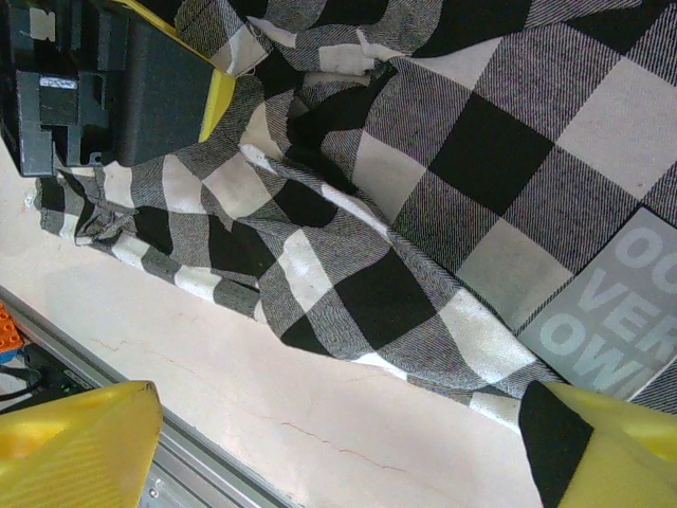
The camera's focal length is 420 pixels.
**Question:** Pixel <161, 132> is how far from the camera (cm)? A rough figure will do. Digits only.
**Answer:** 18

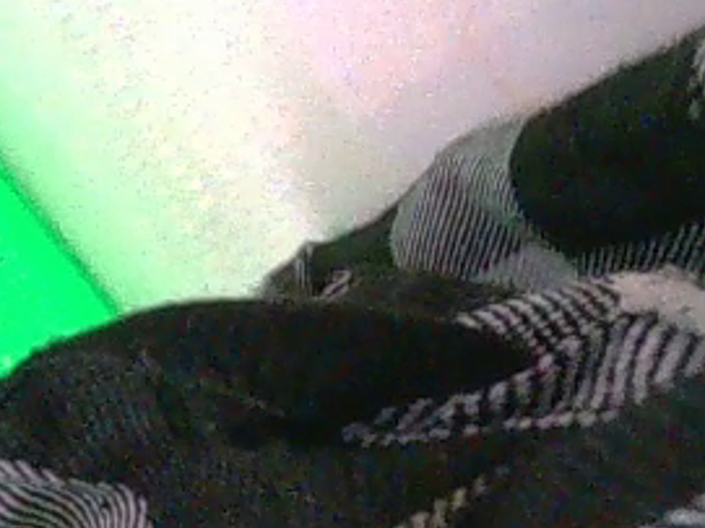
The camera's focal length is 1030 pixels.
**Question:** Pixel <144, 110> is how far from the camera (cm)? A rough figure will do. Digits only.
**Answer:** 23

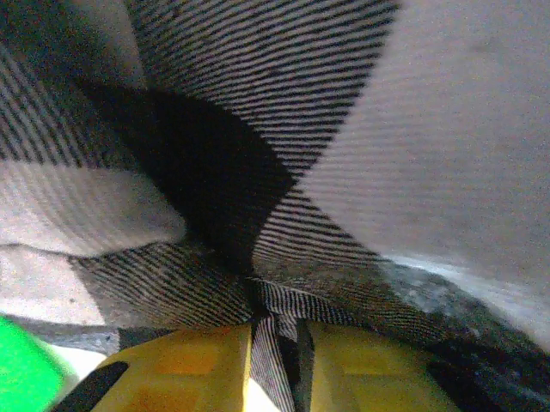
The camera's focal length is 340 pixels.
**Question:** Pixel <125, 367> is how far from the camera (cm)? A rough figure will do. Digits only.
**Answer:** 6

